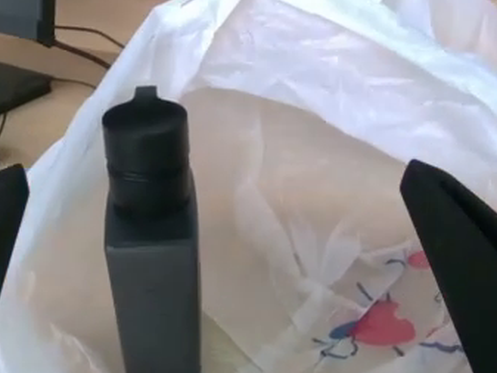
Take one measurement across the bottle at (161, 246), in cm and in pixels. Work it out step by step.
Actual size: about 3.2 cm
Endpoints: (105, 250), (198, 245)
Apparent size = sqrt((198 - 105)^2 + (250 - 245)^2) = 93 px
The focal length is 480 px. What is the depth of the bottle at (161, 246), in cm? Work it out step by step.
Depth = focal length * actual size / apparent size = 480 * 3.2 / 93 = 16.5 cm
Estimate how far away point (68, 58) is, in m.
0.62
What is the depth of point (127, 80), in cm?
22.4
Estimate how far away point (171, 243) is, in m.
0.17
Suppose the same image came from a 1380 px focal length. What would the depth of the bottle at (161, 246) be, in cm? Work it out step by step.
Depth = focal length * actual size / apparent size = 1380 * 3.2 / 93 = 47.5 cm
